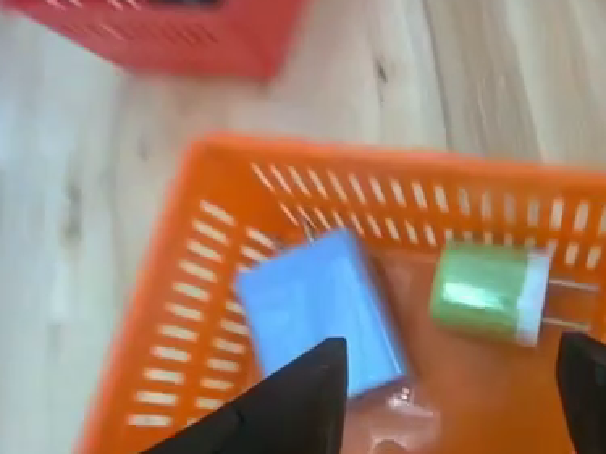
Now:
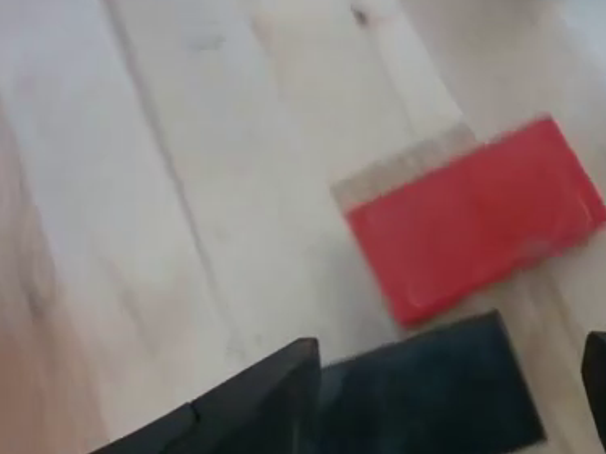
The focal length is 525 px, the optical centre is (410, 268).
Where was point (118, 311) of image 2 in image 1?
out of view
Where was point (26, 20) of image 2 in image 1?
out of view
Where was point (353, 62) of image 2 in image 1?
out of view
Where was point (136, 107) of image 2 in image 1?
out of view
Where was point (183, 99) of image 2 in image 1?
out of view
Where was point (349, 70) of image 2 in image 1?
out of view
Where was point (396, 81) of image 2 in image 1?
out of view
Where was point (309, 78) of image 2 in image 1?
out of view
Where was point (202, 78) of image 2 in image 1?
out of view
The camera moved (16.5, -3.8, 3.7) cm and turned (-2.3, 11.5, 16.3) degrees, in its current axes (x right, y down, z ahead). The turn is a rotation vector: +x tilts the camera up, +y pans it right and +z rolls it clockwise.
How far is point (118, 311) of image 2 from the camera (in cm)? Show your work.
Same point in image 1: out of view, so can't triangulate
Estimated depth ≈ 15.7 cm
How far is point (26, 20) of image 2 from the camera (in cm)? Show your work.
Same point in image 1: out of view, so can't triangulate
Estimated depth ≈ 18.2 cm
